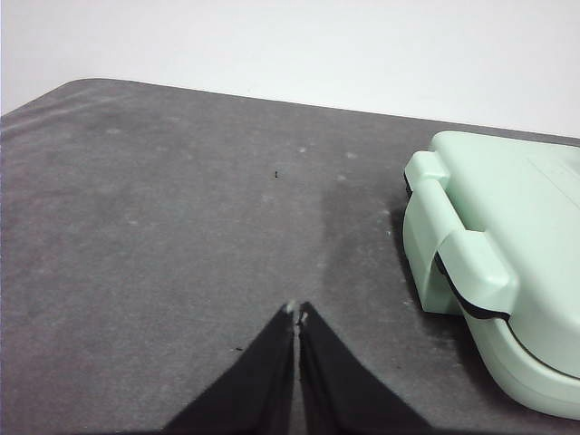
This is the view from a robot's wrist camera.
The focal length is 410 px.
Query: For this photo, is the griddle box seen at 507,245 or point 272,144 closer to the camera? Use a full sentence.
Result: Depth-wise, of the griddle box seen at 507,245 and point 272,144, the nearer is the griddle box seen at 507,245.
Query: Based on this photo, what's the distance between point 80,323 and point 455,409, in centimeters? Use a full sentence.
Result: From point 80,323 to point 455,409 it is 22.9 centimeters.
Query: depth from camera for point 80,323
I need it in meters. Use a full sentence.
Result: The distance between the lens and point 80,323 is 0.256 meters.
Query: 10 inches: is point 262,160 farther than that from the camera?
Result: yes
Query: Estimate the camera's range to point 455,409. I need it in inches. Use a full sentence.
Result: Along the camera's viewing axis, point 455,409 is 9.3 inches out.
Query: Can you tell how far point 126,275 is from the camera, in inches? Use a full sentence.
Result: The distance between the lens and point 126,275 is 11.7 inches.
